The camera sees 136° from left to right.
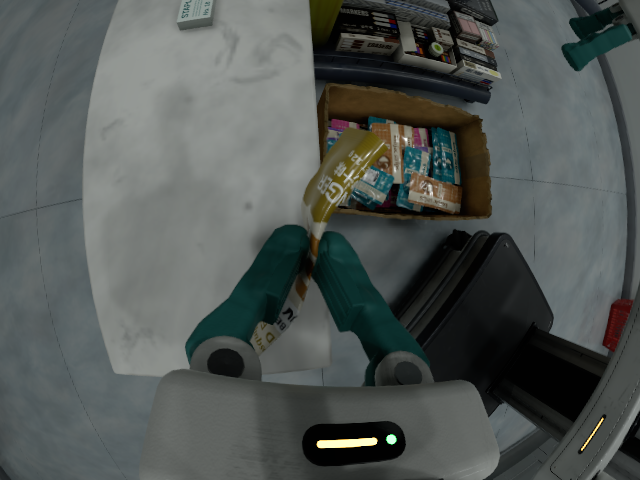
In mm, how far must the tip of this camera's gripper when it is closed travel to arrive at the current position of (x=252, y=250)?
68

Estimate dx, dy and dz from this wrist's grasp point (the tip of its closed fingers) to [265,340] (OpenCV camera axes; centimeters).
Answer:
(-2.2, 4.7, 0.4)

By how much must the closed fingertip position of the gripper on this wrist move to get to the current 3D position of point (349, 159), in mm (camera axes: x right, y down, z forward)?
(17, -35, -21)

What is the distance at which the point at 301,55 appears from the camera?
0.173 meters

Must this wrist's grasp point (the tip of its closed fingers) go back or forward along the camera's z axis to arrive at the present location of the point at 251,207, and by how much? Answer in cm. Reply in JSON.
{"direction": "forward", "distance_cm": 5.3}

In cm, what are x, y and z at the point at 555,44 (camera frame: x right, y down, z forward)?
(142.5, -118.3, 87.0)

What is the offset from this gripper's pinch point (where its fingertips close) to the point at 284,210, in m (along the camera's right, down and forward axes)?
(-0.019, -0.023, 0.057)

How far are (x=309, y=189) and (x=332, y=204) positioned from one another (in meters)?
0.025

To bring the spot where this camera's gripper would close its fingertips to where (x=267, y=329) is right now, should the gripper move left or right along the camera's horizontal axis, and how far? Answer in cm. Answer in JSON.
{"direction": "left", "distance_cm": 2.1}

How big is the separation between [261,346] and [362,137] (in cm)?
11.0

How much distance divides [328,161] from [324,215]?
30 millimetres

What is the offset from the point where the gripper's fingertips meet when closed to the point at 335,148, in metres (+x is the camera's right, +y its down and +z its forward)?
(0.013, -0.046, -0.002)

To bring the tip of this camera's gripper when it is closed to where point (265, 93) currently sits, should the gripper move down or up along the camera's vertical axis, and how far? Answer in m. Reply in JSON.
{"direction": "up", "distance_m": 0.108}

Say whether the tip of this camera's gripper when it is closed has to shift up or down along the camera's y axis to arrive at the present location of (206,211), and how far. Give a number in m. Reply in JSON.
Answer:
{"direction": "up", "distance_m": 0.022}

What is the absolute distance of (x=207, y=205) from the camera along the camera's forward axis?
0.170 meters

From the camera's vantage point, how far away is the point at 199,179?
16.8cm

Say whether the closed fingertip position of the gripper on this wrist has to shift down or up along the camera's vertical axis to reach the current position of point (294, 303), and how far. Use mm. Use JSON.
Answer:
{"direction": "down", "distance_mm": 26}

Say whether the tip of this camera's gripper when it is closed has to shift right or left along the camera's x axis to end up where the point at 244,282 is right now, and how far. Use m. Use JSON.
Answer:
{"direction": "left", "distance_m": 0.019}

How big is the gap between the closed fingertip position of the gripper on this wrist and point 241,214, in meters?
0.073

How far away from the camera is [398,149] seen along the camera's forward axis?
0.521m
